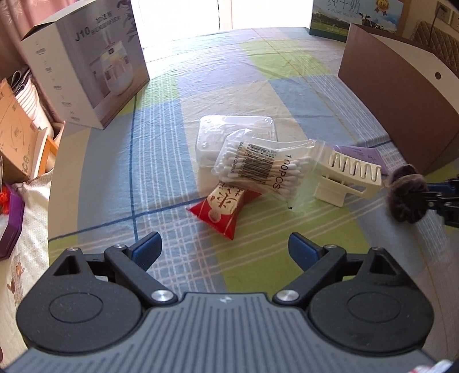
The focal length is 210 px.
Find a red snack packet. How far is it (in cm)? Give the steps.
Pixel: (223, 209)
Edges: (209, 225), (233, 187)
Size in the image = sqrt((233 - 209)^2 + (225 - 187)^2) = 45 px
Real size: about 4.0 cm
Distance from the camera = focal length * real size / size in the image = 210 * 4.0 / 45 = 18.7 cm
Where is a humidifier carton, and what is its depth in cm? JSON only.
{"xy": [85, 66], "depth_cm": 19.8}
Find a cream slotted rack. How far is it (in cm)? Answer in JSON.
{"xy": [349, 175], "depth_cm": 17.7}
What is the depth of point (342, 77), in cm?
32.7
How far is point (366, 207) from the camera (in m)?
0.201
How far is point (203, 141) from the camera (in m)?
0.219
